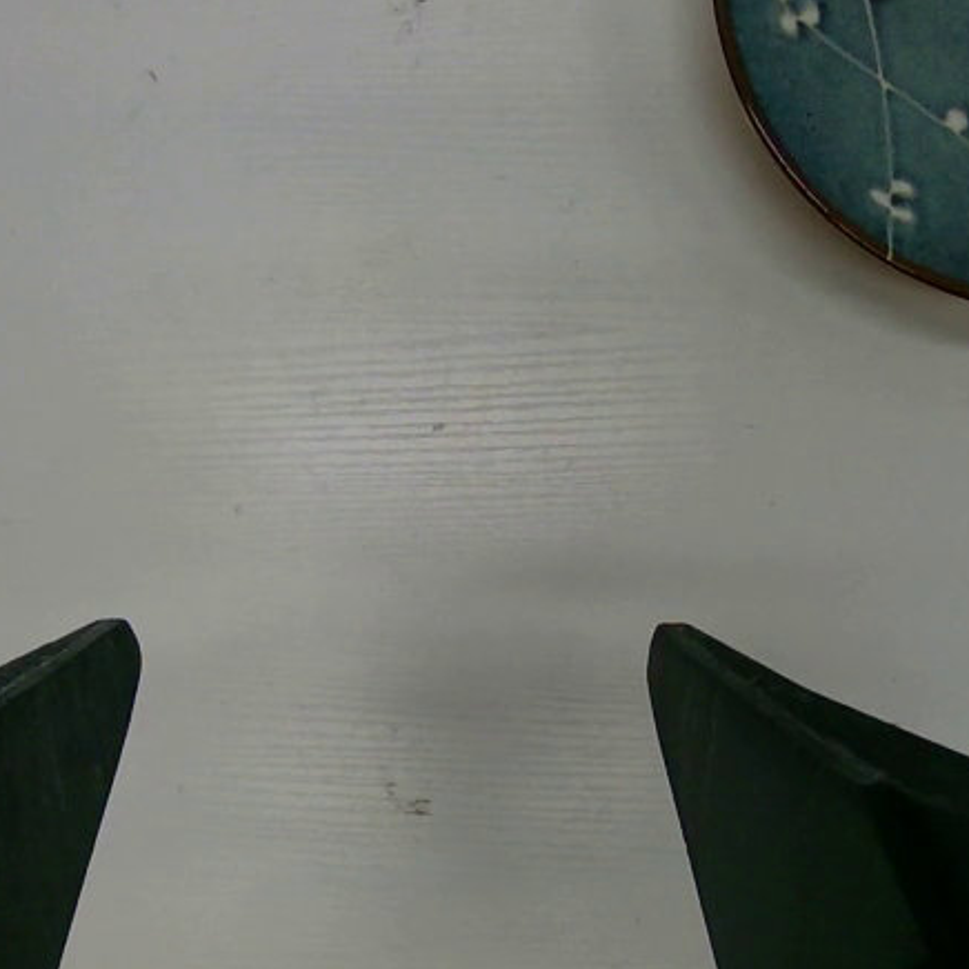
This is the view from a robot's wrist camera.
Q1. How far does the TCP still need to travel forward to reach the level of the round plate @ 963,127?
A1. 176 millimeters

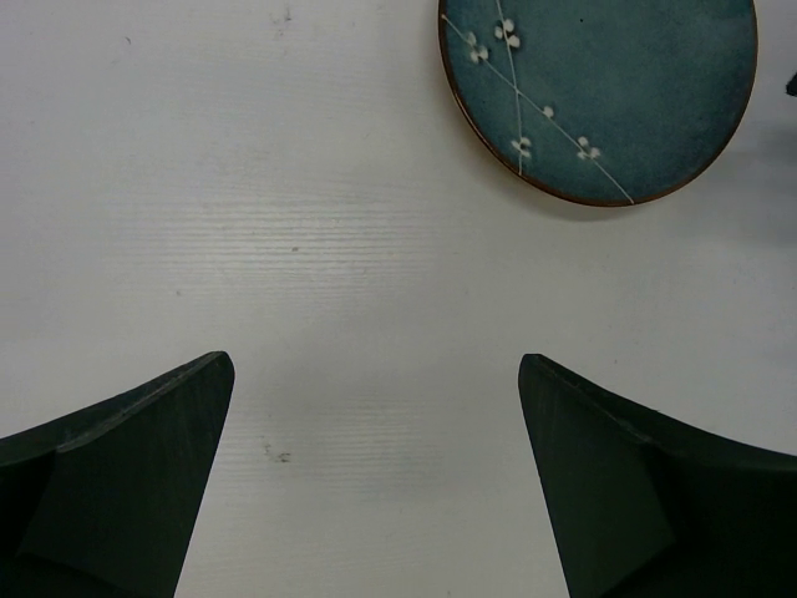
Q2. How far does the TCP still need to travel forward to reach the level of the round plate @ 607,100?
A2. 220 millimeters

